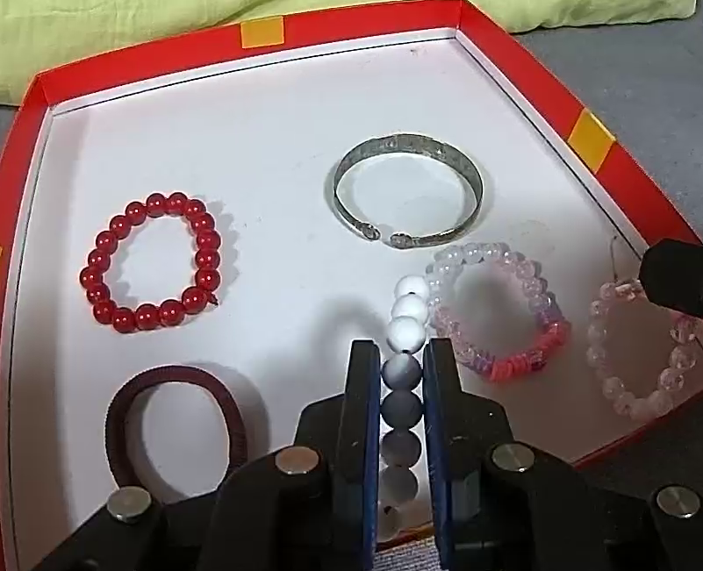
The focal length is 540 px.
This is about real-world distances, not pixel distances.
Operator: distance from the spot at (30, 364) to the spot at (155, 217)?
Robot: 3.2 in
Operator: How far back from the lens is the spot at (155, 217)?
Robot: 8.5 in
Operator: Is the gap between the camera and the spot at (180, 3) smaller than 20 in?
Robot: yep
Operator: What's farther from the viewpoint: the spot at (290, 169) or the spot at (30, 364)?
Robot: the spot at (290, 169)
Operator: Say how much deeper the spot at (548, 210) sits than the spot at (538, 526).
Robot: 6.1 in
